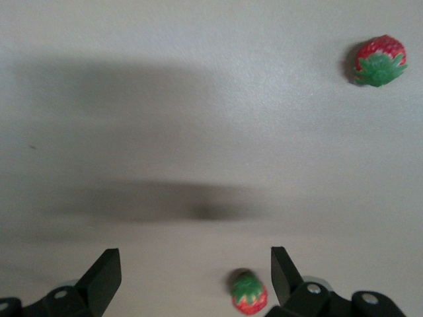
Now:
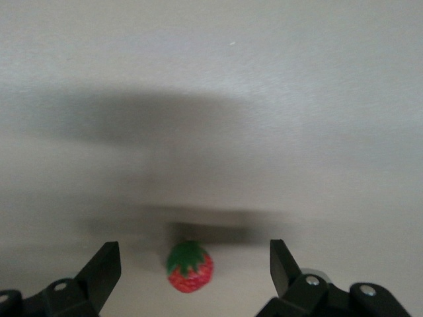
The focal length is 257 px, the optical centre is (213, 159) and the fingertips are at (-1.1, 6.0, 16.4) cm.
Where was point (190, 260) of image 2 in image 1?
[254, 291]
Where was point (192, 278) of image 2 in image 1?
[254, 305]
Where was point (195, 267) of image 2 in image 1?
[257, 297]
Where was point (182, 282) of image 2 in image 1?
[247, 309]
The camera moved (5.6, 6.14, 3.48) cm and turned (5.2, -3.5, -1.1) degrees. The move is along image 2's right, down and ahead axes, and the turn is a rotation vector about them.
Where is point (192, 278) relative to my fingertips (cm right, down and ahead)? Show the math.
Same point in image 1: (254, 305)
Lens distortion: small
Corrected for the turn = (254, 305) rotated by (-5.2, 3.5, 1.1) degrees = (270, 341)
Disparity in x = 270 - 192 = 78 px
Pixels from centre = 270 - 213 = 57 px
Depth = (focal length * move right - pixels from centre * move ahead) / disparity = (257 * 5.6 - 57 * 3.48) / 78 = (1439.2 - 198.36) / 78 = 1240.84 / 78 = 15.9 cm
Right of the camera = (x - centre x) * depth / focal length = (192 - 213) * 15.9 / 257 = -1.3 cm
Down from the camera = (y - centre y) * depth / focal length = (278 - 159) * 15.9 / 257 = 7.4 cm
Offset = (right, down, depth) - fingertips = (-1.3, 7.4, 15.9) - (-1.1, 6.0, 16.4) = (-0.2, 1.4, -0.5) cm
Is that point where the fingertips would close? maybe
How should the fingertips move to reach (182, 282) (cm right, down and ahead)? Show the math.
Same point in image 1: (247, 309)
Lens distortion: small
Corrected for the turn = (247, 309) rotated by (-5.2, 3.5, 1.1) degrees = (262, 345)
Disparity in x = 262 - 182 = 80 px
Pixels from centre = 262 - 213 = 49 px
Depth = (focal length * move right - pixels from centre * move ahead) / disparity = (257 * 5.6 - 49 * 3.48) / 80 = (1439.2 - 170.52) / 80 = 1268.68 / 80 = 15.9 cm
Right of the camera = (x - centre x) * depth / focal length = (182 - 213) * 15.9 / 257 = -1.9 cm
Down from the camera = (y - centre y) * depth / focal length = (282 - 159) * 15.9 / 257 = 7.6 cm
Offset = (right, down, depth) - fingertips = (-1.9, 7.6, 15.9) - (-1.1, 6.0, 16.4) = (-0.8, 1.6, -0.5) cm
Is that point where the fingertips would close? maybe
